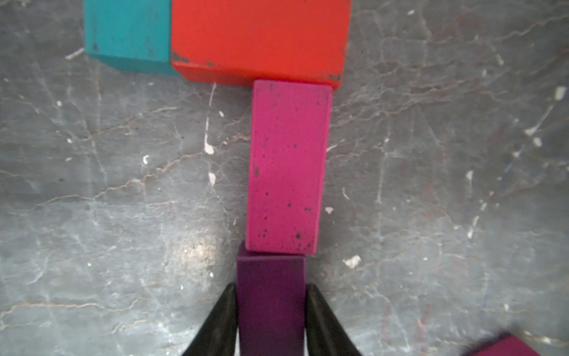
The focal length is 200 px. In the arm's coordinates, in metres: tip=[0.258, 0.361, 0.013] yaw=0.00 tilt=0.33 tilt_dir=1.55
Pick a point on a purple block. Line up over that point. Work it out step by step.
Purple block: pixel (272, 271)
Where the gripper would land: (275, 292)
Error right in the picture ≈ -0.001 m
Error up in the picture ≈ 0.018 m
Picture right, in the arm's axes = (cos(yaw), sin(yaw)) = (cos(0.00), sin(0.00)) = (1.000, 0.000)
Picture up, in the arm's axes = (-sin(yaw), cos(yaw)) = (0.000, 1.000)
Move = error right × picture right + error up × picture up = -0.001 × (1.000, 0.000) + 0.018 × (0.000, 1.000) = (-0.001, 0.018) m
Target = tip + move = (0.258, 0.361) + (-0.001, 0.018) = (0.257, 0.379) m
Distance to move = √((-0.001)² + 0.018²) = 0.018 m
Lined up before the move (within 0.02 m)? 0.018 < 0.02, so yes
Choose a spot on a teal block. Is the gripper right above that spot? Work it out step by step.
Teal block: pixel (127, 29)
Where the gripper would land: (275, 292)
Error right in the picture ≈ -0.050 m
Error up in the picture ≈ 0.099 m
Picture right, in the arm's axes = (cos(yaw), sin(yaw)) = (cos(0.00), sin(0.00)) = (1.000, 0.000)
Picture up, in the arm's axes = (-sin(yaw), cos(yaw)) = (0.000, 1.000)
Move = error right × picture right + error up × picture up = -0.050 × (1.000, 0.000) + 0.099 × (0.000, 1.000) = (-0.050, 0.099) m
Target = tip + move = (0.258, 0.361) + (-0.050, 0.099) = (0.208, 0.460) m
Distance to move = √((-0.050)² + 0.099²) = 0.111 m
Lined up (within 0.02 m)? 0.111 ≥ 0.02, so no
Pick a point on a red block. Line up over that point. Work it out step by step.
Red block: pixel (260, 37)
Where the gripper would land: (275, 292)
Error right in the picture ≈ -0.006 m
Error up in the picture ≈ 0.097 m
Picture right, in the arm's axes = (cos(yaw), sin(yaw)) = (cos(0.00), sin(0.00)) = (1.000, 0.000)
Picture up, in the arm's axes = (-sin(yaw), cos(yaw)) = (0.000, 1.000)
Move = error right × picture right + error up × picture up = -0.006 × (1.000, 0.000) + 0.097 × (0.000, 1.000) = (-0.006, 0.097) m
Target = tip + move = (0.258, 0.361) + (-0.006, 0.097) = (0.252, 0.458) m
Distance to move = √((-0.006)² + 0.097²) = 0.097 m
Lined up before the move (within 0.02 m)? 0.097 ≥ 0.02, so no
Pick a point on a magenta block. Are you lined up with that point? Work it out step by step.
Magenta block: pixel (287, 167)
Where the gripper would land: (275, 292)
Error right in the picture ≈ 0.004 m
Error up in the picture ≈ 0.057 m
Picture right, in the arm's axes = (cos(yaw), sin(yaw)) = (cos(0.00), sin(0.00)) = (1.000, 0.000)
Picture up, in the arm's axes = (-sin(yaw), cos(yaw)) = (0.000, 1.000)
Move = error right × picture right + error up × picture up = 0.004 × (1.000, 0.000) + 0.057 × (0.000, 1.000) = (0.004, 0.057) m
Target = tip + move = (0.258, 0.361) + (0.004, 0.057) = (0.262, 0.418) m
Distance to move = √(0.004² + 0.057²) = 0.057 m
Lined up (within 0.02 m)? 0.057 ≥ 0.02, so no
